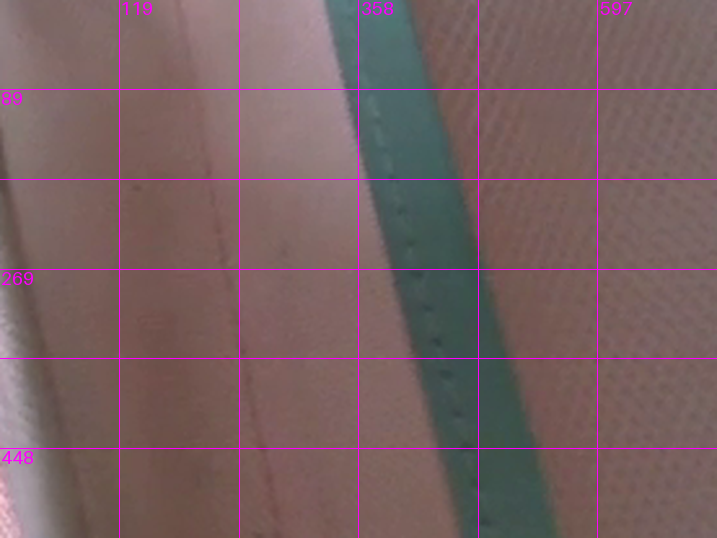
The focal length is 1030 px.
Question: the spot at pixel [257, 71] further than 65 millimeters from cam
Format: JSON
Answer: {"answer": true}

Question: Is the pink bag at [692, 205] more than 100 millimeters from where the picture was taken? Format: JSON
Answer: {"answer": true}

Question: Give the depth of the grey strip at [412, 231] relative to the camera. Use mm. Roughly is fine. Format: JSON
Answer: {"answer_mm": 117}

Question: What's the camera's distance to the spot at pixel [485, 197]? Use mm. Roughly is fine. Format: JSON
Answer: {"answer_mm": 121}

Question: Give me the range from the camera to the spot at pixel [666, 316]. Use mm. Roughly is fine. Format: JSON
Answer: {"answer_mm": 119}

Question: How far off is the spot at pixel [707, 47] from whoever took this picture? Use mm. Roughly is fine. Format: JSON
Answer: {"answer_mm": 129}

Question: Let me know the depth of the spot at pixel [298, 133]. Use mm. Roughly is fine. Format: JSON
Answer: {"answer_mm": 119}

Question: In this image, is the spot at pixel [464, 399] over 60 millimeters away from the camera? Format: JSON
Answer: {"answer": true}

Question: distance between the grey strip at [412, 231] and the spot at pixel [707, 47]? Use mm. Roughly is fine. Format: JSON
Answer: {"answer_mm": 42}

